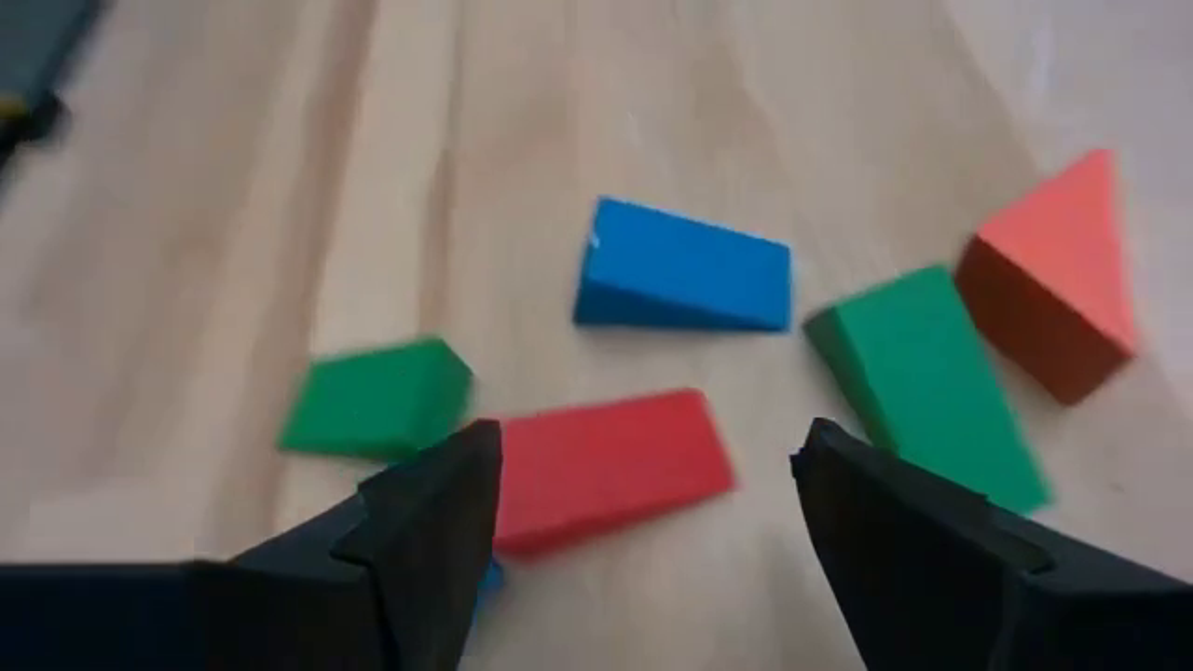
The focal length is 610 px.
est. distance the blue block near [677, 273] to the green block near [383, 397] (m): 0.088
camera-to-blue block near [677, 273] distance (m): 0.168
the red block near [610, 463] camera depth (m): 0.147
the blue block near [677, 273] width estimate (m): 0.031
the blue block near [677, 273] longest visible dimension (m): 0.059
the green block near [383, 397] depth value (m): 0.167
